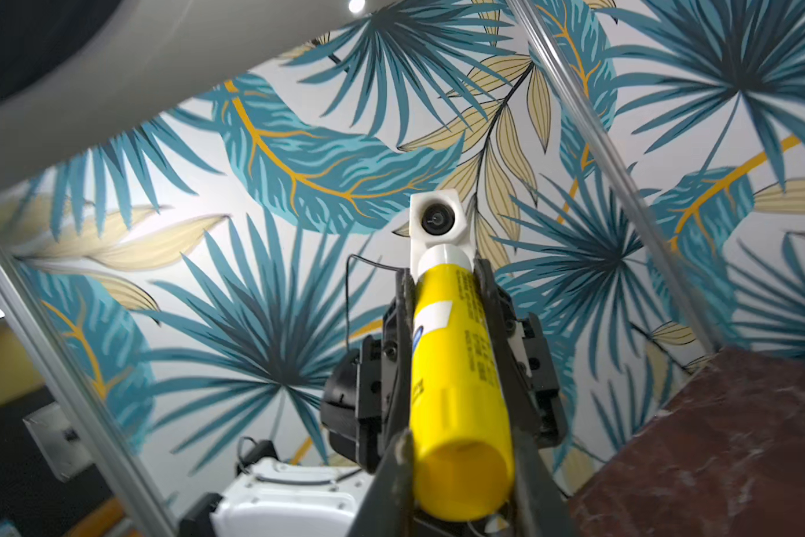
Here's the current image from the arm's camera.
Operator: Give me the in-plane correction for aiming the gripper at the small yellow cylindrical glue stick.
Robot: Left by 0.001 m / up by 0.014 m
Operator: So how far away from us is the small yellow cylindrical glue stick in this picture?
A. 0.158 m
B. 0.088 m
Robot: B. 0.088 m
